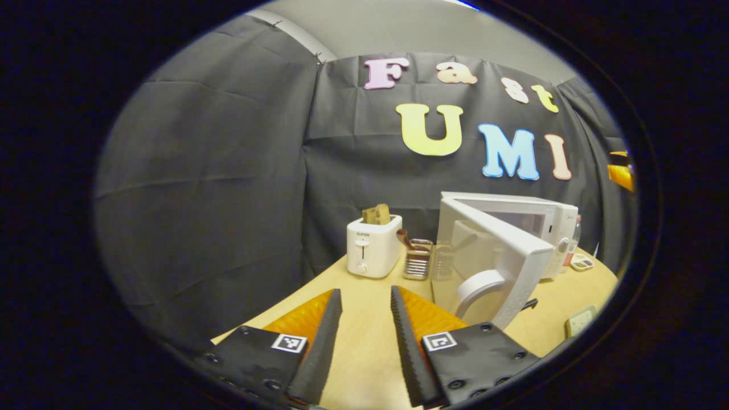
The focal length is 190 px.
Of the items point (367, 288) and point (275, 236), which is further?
point (275, 236)

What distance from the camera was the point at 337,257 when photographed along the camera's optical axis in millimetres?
1024

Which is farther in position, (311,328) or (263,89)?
(263,89)

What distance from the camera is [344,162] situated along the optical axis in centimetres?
92.2

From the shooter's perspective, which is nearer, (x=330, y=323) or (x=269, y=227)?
(x=330, y=323)

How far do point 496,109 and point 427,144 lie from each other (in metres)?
0.545

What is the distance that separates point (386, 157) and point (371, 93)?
49.3 cm

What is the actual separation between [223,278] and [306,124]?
0.980 meters

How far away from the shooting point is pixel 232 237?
0.555 metres

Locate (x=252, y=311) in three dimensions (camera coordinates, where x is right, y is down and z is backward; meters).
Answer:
(-0.508, 0.524, -0.571)

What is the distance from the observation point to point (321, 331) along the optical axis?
0.077 metres

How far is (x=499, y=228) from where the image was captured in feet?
0.475

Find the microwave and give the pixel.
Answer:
[512, 228]

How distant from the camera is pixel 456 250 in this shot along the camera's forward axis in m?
0.261

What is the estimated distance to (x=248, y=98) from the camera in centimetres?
53.1

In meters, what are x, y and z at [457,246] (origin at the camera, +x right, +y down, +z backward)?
(0.148, 0.071, -0.262)

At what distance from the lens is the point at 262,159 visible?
67.7cm

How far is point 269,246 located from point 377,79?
1.248 meters
